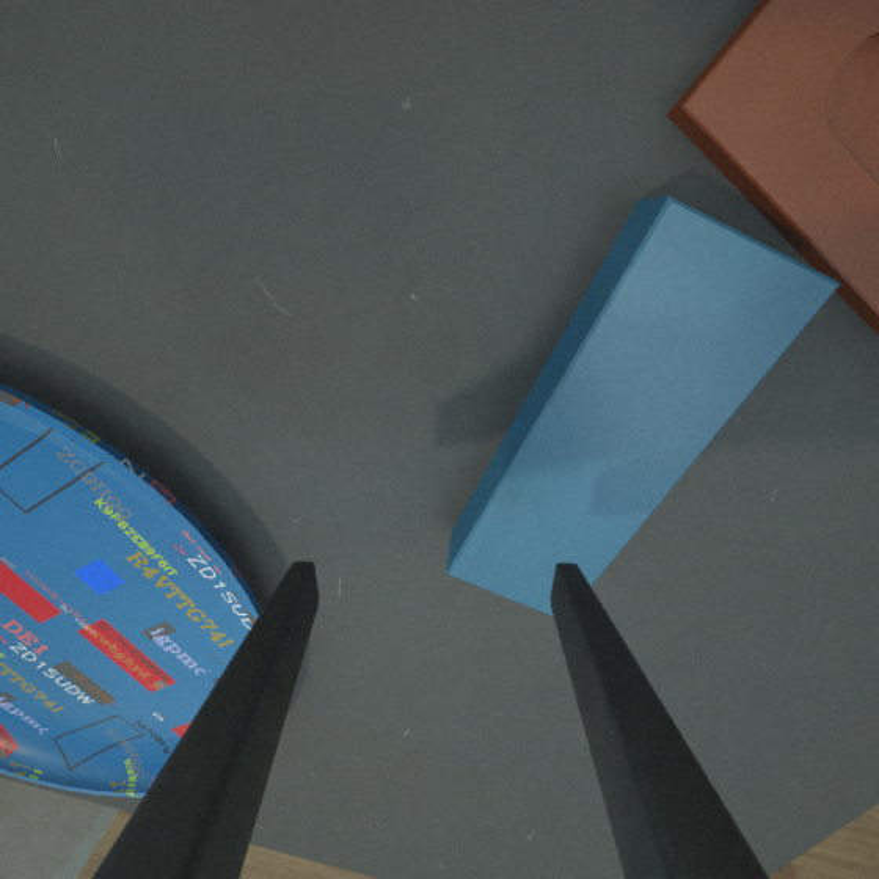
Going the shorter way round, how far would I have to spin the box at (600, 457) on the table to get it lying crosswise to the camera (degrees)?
67
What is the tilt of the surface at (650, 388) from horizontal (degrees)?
0
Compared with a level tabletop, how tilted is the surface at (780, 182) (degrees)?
0
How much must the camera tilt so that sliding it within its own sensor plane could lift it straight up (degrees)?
63
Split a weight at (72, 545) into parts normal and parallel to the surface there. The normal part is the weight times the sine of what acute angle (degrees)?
90
